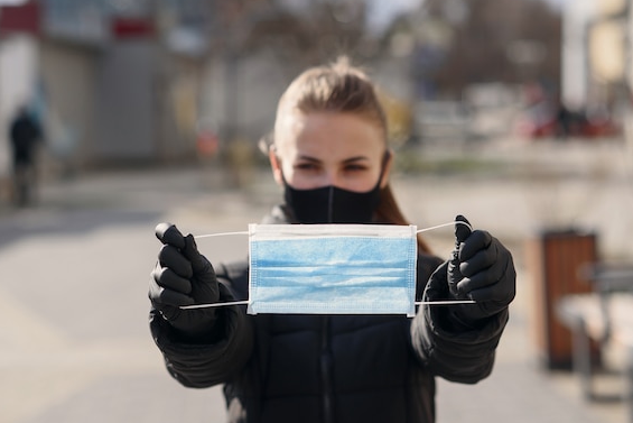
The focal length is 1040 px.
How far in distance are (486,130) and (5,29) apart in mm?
41258

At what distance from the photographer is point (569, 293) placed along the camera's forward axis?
24.0ft

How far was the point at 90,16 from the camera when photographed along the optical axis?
3413cm

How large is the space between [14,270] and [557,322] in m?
6.96

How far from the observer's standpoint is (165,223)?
191 centimetres

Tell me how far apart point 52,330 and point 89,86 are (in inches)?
873

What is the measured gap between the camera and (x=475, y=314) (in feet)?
6.51

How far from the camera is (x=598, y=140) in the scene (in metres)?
11.8

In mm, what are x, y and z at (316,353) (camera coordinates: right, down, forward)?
(0, 328, 2390)

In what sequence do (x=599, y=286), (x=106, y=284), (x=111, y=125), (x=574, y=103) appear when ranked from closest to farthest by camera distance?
(x=599, y=286) < (x=106, y=284) < (x=111, y=125) < (x=574, y=103)

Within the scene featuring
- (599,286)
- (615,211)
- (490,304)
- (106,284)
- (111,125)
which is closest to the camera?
(490,304)

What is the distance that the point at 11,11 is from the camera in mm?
23012

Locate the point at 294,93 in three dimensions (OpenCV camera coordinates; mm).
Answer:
(-54, -283, 2494)

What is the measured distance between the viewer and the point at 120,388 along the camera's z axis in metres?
6.95

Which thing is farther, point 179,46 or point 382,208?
point 179,46

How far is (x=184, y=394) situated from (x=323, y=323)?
15.0ft

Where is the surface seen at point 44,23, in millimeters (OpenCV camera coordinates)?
(-6457, -4464, 24577)

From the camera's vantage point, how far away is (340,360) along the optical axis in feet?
7.82

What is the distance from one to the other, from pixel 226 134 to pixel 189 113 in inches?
307

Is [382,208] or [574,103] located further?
[574,103]

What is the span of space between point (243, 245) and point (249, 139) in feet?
83.4

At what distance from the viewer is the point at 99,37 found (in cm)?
3204

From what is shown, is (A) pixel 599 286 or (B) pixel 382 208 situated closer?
(B) pixel 382 208
